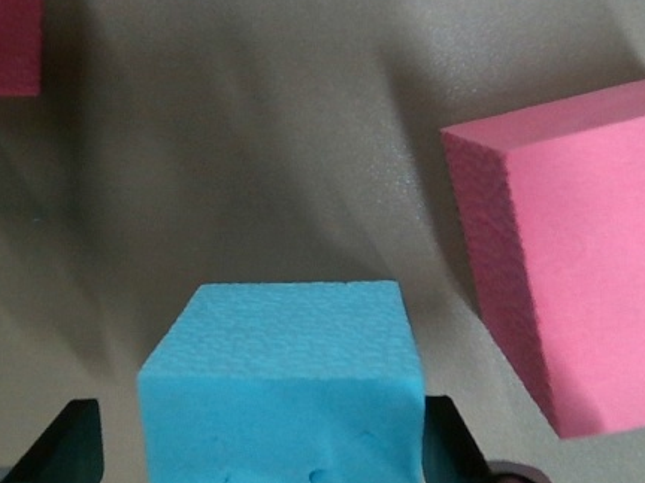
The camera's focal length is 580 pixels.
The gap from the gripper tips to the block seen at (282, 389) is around 2.2 in.
